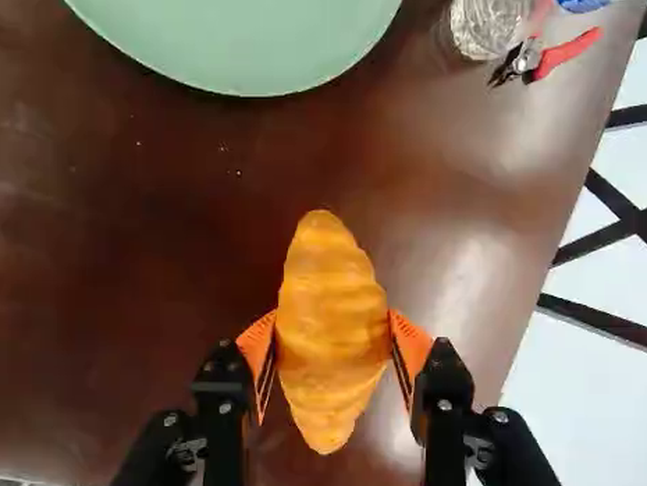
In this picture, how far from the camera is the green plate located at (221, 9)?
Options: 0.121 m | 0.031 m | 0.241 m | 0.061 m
0.241 m
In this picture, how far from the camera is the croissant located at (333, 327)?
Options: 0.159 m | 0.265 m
0.159 m
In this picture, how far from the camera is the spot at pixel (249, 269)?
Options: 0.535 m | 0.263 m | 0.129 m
0.263 m
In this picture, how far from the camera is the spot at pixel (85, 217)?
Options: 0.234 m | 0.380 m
0.234 m
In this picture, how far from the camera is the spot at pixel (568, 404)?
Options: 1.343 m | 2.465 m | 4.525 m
1.343 m
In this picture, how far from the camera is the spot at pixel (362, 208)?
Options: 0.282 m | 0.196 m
0.282 m
